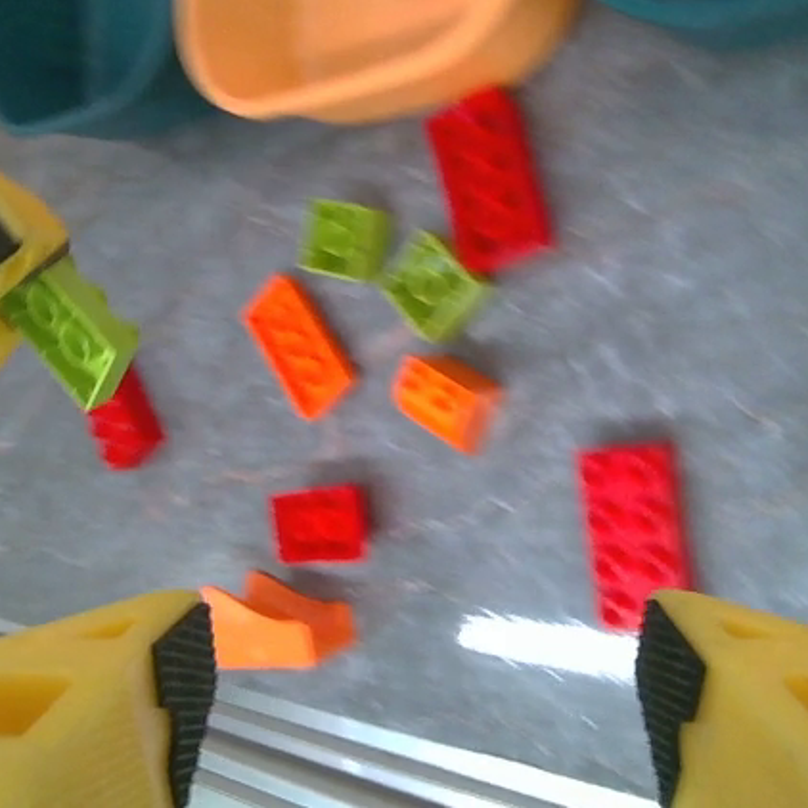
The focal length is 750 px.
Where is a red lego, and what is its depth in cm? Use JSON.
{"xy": [634, 525], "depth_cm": 25.6}
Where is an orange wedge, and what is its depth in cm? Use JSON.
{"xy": [272, 621], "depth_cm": 33.2}
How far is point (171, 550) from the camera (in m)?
0.419
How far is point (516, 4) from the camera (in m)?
0.240
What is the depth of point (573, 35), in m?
0.287
